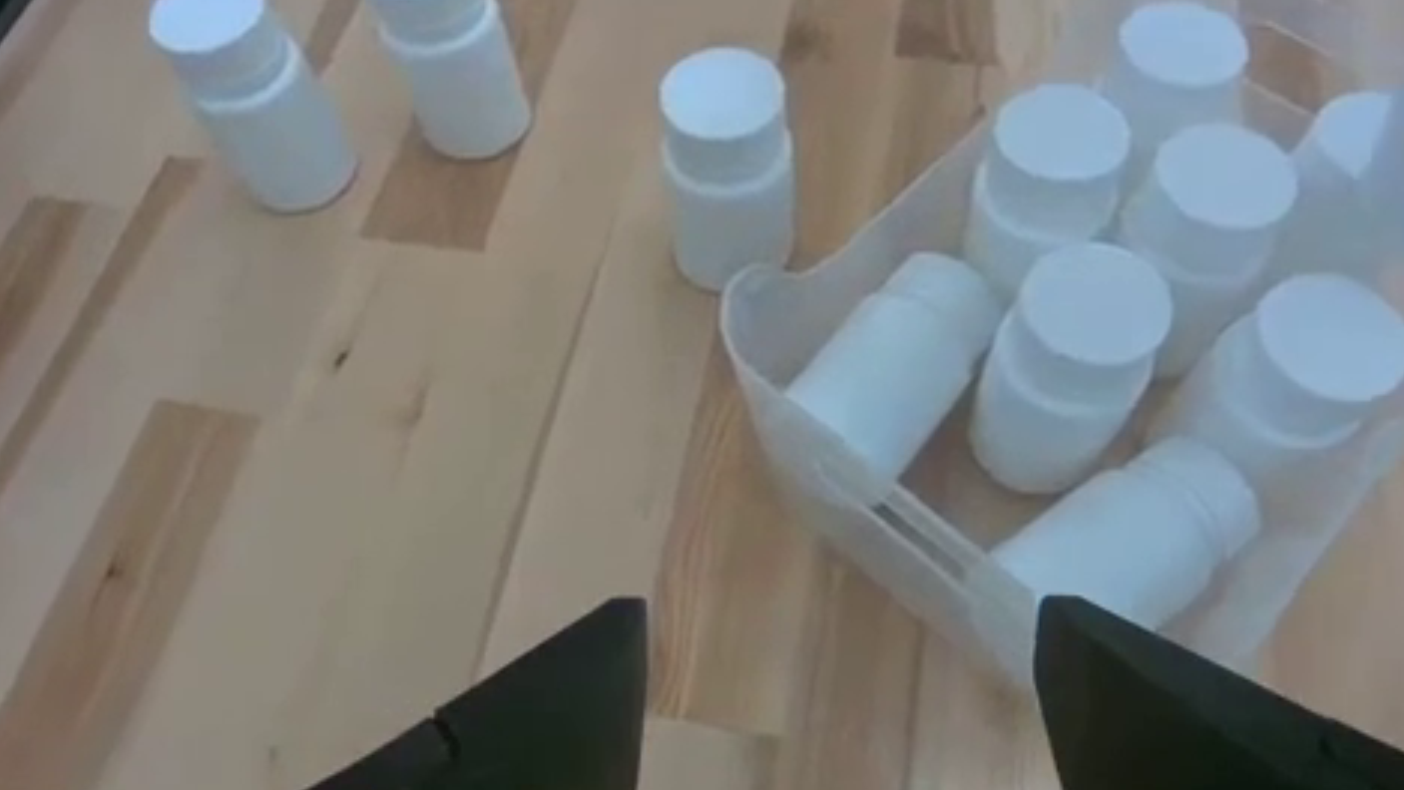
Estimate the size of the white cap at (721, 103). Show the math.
Real span ≈ 3.9 cm
Endpoints: (718, 48), (727, 180)
Apparent span = √((727 − 718)² + (180 − 48)²) = 132 px
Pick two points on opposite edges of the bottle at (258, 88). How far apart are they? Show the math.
Real span ≈ 3.8 cm
Endpoints: (202, 123), (304, 61)
Apparent span = √((304 − 202)² + (123 − 61)²) = 119 px
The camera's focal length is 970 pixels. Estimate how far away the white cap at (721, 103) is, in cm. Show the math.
Depth = focal length × real span ÷ apparent span = 970 × 3.9 ÷ 132 = 28.7 cm
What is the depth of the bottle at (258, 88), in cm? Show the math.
Depth = focal length × real span ÷ apparent span = 970 × 3.8 ÷ 119 = 31.0 cm
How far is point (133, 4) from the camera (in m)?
0.403
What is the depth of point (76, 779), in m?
0.264
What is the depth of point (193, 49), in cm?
29.0
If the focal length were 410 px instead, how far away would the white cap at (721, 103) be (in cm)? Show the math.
Depth = focal length × real span ÷ apparent span = 410 × 3.9 ÷ 132 = 12.1 cm
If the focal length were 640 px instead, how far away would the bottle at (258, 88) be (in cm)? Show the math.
Depth = focal length × real span ÷ apparent span = 640 × 3.8 ÷ 119 = 20.4 cm
